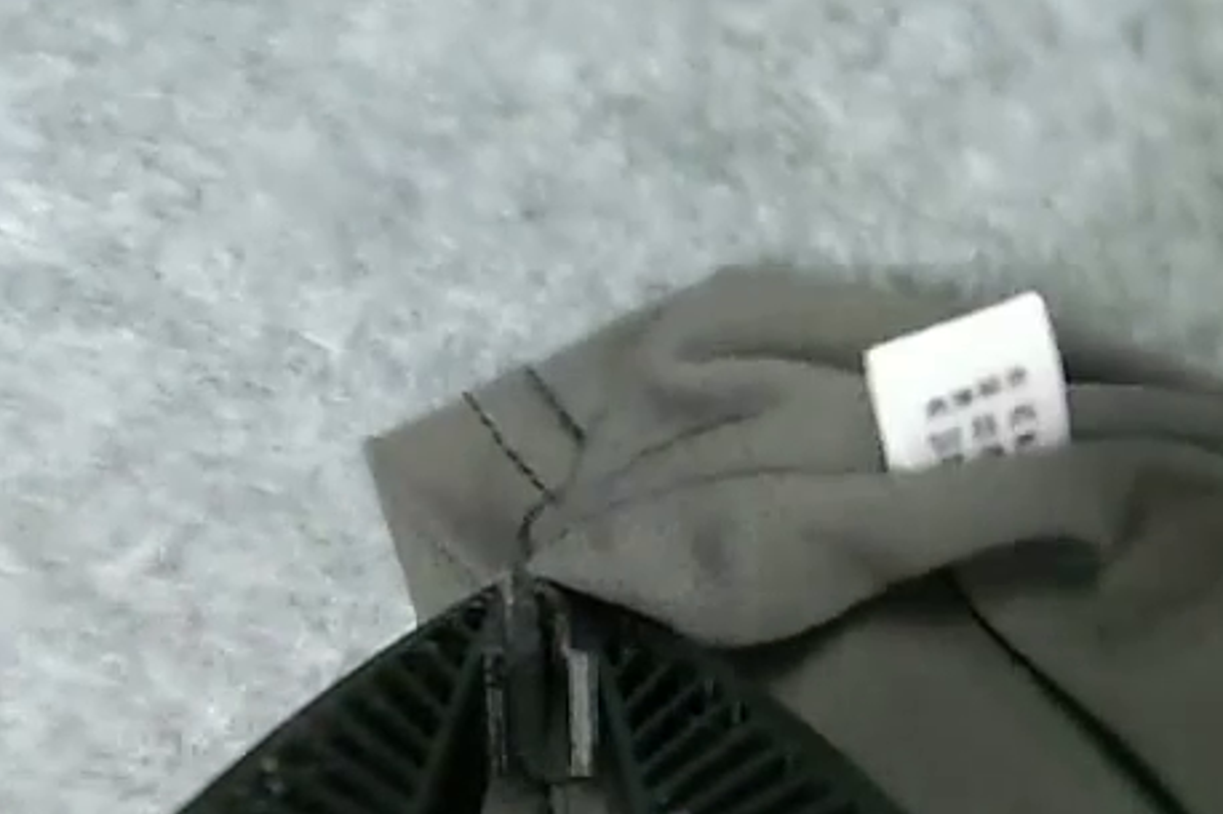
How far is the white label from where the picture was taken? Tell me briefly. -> About 121 mm.
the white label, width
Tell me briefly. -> Something like 19 mm.
